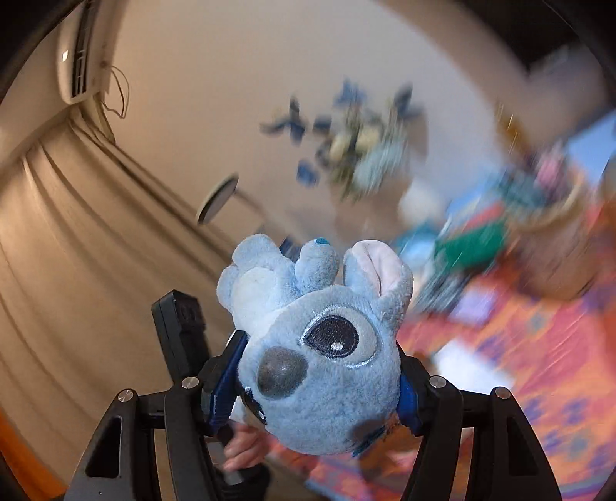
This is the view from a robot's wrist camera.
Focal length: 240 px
The surface at <340, 389> lies at roughly 8 cm from the camera.
The surface at <287, 369> lies at roughly 8 cm from the camera.
The surface at <223, 450> lies at roughly 18 cm from the camera.
The surface at <469, 196> lies at roughly 41 cm from the camera.
The surface at <331, 401> lies at roughly 8 cm from the camera.
